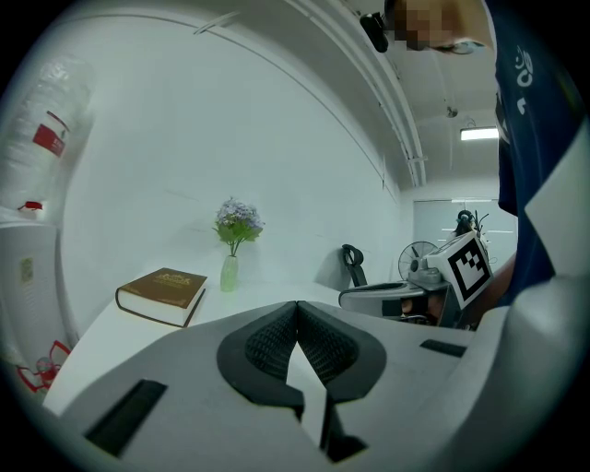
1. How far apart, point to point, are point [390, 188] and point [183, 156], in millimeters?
Roughly 2792mm in a straight line.
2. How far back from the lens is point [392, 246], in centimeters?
The depth is 226.8cm.
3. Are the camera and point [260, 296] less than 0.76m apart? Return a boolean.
True
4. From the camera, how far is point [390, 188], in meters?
It's 2.154m away.
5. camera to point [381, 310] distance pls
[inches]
The camera is 5.4in from point [381, 310].
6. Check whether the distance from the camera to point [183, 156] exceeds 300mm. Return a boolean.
True
